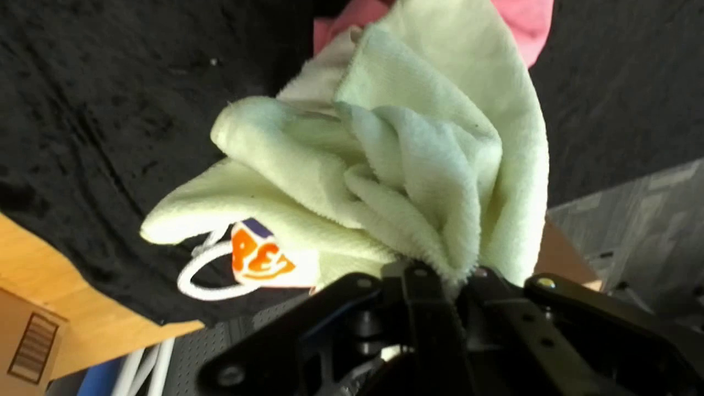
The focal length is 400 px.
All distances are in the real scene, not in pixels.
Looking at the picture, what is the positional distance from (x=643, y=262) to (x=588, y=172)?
2778 millimetres

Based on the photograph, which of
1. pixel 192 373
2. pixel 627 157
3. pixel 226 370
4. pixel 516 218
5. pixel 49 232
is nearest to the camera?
pixel 226 370

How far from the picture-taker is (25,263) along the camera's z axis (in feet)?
1.46

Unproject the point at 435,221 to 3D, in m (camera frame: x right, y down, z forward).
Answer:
(0.030, 0.008, 0.145)

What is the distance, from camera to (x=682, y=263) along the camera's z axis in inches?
112.00

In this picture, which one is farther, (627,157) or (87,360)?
(87,360)

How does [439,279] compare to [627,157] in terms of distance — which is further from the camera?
[627,157]

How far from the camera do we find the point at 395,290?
0.400 ft

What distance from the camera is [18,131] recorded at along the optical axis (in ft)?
1.14

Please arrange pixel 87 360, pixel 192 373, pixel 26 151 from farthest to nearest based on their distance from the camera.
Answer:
pixel 192 373 → pixel 87 360 → pixel 26 151

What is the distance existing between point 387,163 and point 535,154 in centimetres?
6.0

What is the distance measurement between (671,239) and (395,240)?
10.384 feet

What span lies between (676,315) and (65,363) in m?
4.36

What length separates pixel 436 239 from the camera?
0.14 metres

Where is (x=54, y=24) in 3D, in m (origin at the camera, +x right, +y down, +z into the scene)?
(-0.222, -0.131, 0.300)

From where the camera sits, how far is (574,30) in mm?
385

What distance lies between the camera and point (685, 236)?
258.4 cm

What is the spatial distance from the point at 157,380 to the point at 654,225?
2712 millimetres

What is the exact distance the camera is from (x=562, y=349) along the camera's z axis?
0.09m

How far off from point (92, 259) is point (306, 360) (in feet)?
1.48

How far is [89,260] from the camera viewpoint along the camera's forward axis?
448 millimetres

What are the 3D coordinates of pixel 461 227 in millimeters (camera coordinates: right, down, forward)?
(36, 9, 136)

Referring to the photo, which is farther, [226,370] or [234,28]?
[234,28]
